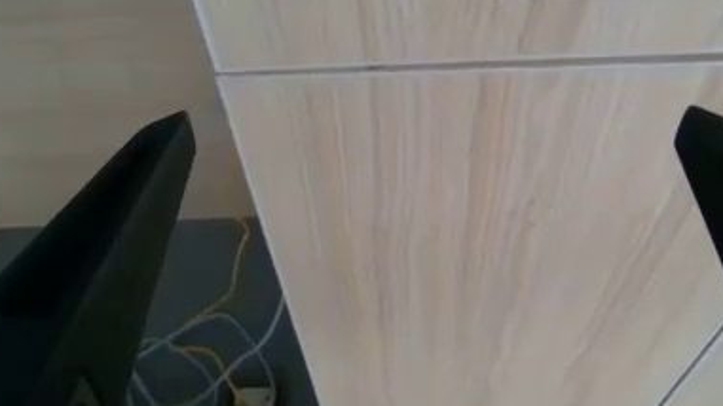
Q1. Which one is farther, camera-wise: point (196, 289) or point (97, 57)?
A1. point (196, 289)

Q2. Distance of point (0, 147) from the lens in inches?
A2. 47.6 inches

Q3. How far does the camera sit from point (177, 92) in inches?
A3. 43.7 inches

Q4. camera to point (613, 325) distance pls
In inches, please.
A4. 25.2 inches

